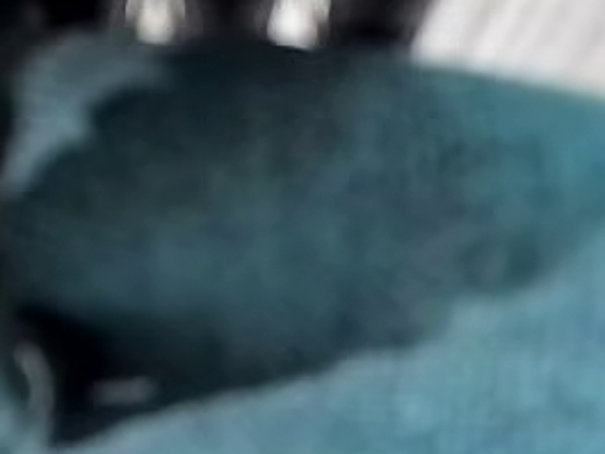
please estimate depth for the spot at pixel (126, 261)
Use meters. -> 0.081 meters from the camera.
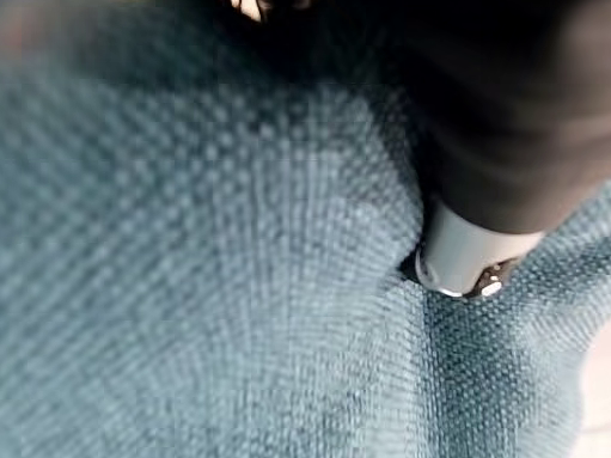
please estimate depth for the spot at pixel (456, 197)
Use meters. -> 0.067 meters from the camera.
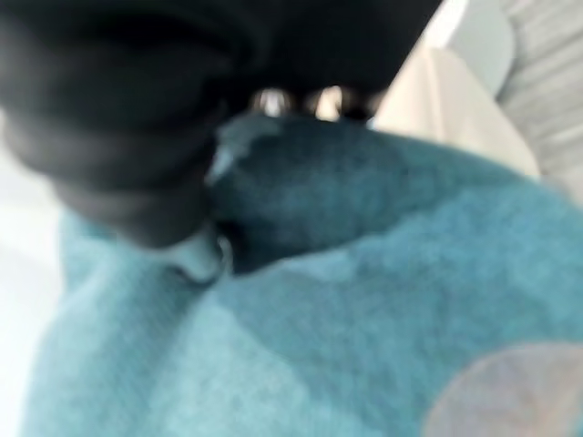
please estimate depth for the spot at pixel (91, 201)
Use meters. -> 0.059 meters from the camera.
